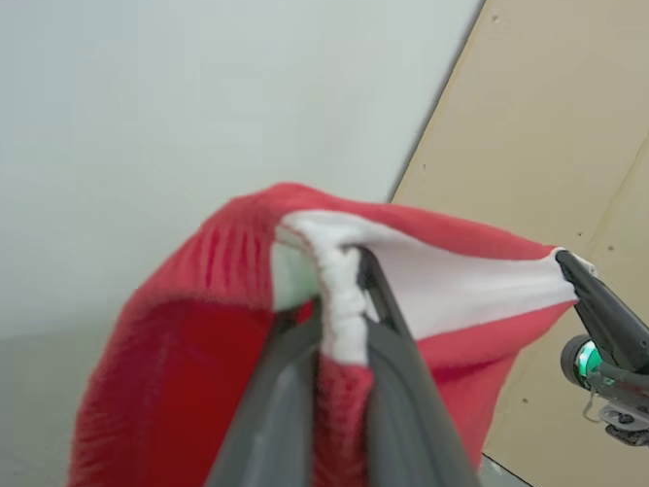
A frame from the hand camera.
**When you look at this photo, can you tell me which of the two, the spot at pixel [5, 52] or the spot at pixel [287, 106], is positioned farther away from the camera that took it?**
The spot at pixel [287, 106].

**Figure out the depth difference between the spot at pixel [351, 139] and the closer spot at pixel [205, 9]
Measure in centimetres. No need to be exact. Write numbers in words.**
Forty-eight centimetres.

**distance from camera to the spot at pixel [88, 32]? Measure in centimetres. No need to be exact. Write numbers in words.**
Fifty-eight centimetres.

